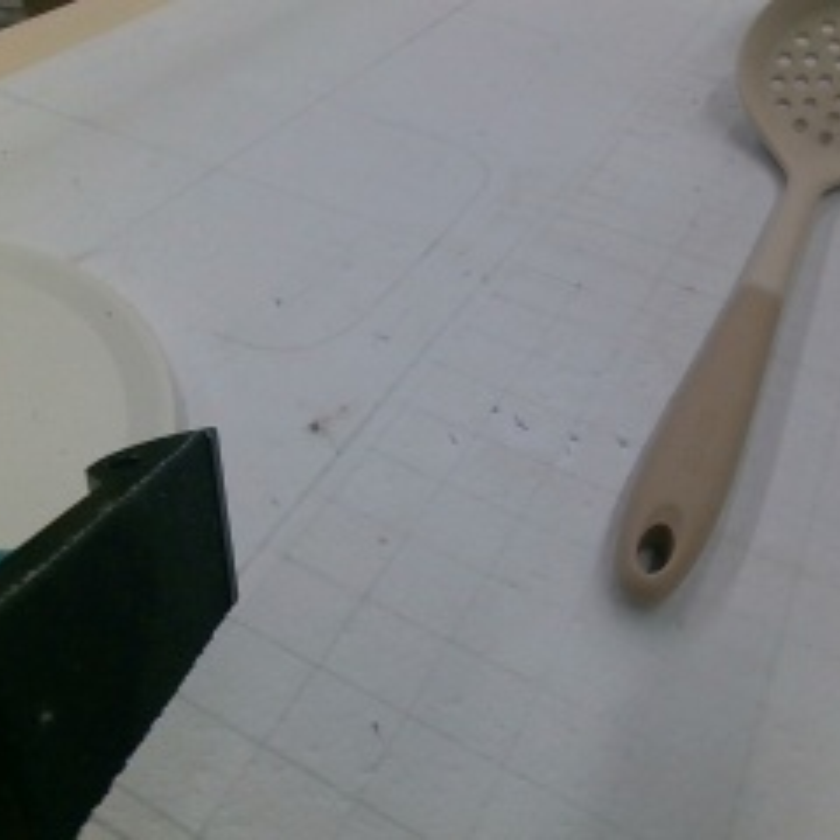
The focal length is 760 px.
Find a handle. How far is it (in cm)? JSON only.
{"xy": [673, 498], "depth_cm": 19.4}
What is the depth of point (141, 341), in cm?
22.5
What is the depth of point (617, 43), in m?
0.43
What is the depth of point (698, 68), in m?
0.42
